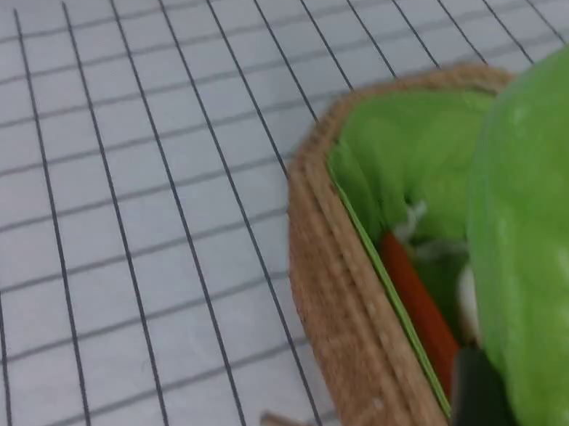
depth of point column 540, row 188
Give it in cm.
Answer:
10.5cm
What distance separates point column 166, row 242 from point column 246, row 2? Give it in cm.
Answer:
29.6cm
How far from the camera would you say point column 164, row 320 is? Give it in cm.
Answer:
43.8cm
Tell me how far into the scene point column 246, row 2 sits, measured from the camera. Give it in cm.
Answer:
66.3cm
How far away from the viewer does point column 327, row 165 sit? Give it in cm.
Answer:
35.3cm
